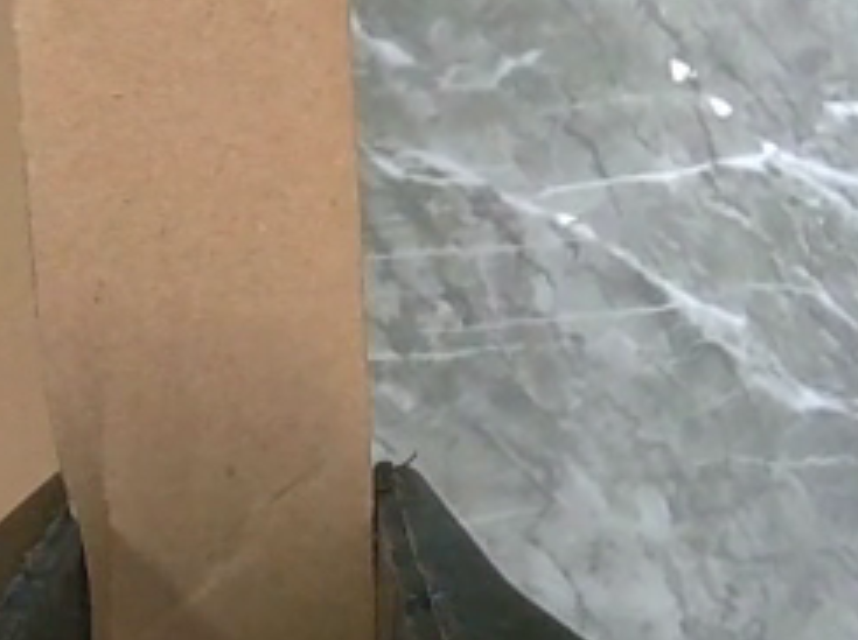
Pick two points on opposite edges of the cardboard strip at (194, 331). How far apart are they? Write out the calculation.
Actual size ≈ 2.8 cm
Edge pixels: (48, 339), (363, 322)
Apparent size = sqrt((363 - 48)^2 + (339 - 322)^2) = 315 px
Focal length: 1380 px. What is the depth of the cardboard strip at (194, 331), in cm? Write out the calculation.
Depth = focal length * actual size / apparent size = 1380 * 2.8 / 315 = 12.3 cm
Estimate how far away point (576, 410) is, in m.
0.267
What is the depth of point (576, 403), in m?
0.267
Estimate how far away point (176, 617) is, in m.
0.126
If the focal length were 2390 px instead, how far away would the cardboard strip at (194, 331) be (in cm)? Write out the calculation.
Depth = focal length * actual size / apparent size = 2390 * 2.8 / 315 = 21.2 cm
